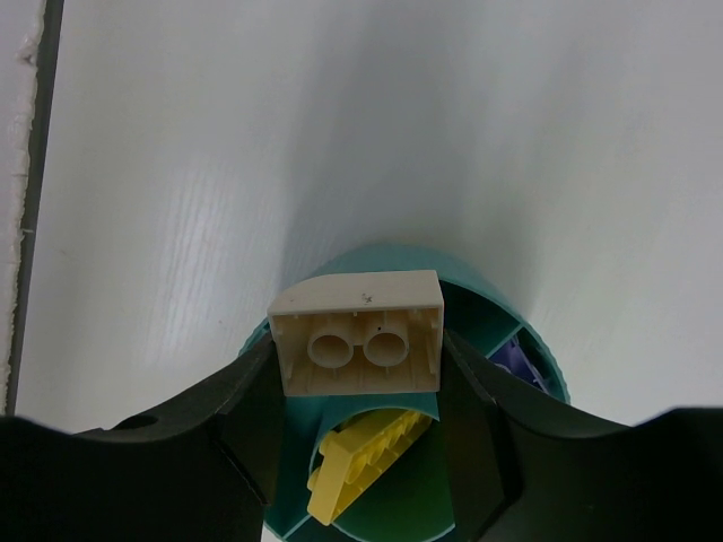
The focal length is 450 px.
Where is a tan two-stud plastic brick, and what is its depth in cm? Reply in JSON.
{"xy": [355, 332], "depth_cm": 12.2}
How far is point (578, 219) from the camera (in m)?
0.252
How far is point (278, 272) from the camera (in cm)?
26.9
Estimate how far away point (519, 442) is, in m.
0.072
